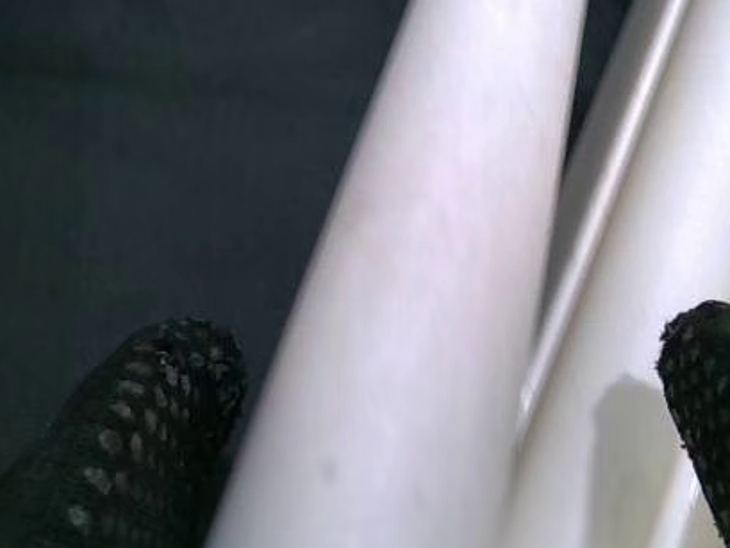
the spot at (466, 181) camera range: 10.1 centimetres
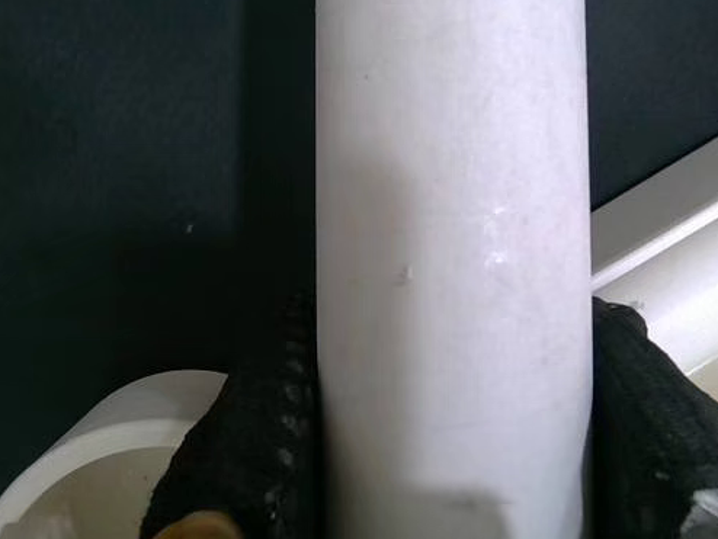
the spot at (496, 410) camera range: 6.3 centimetres
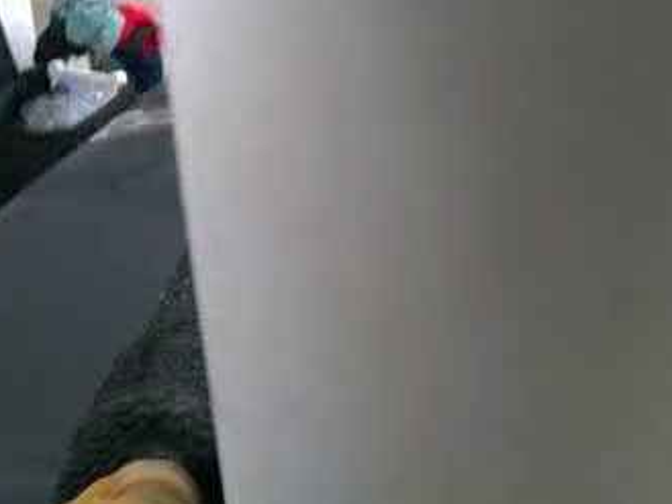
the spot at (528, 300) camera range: 4.9 centimetres
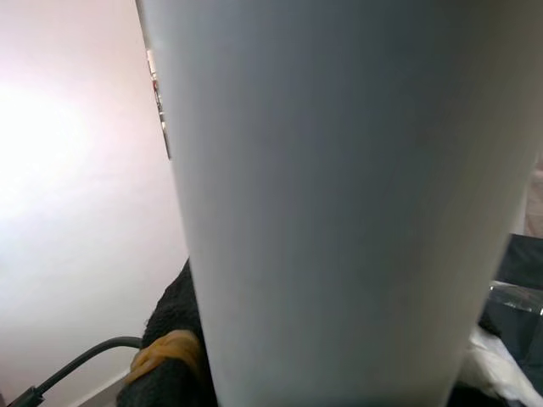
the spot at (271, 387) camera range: 6.2 centimetres
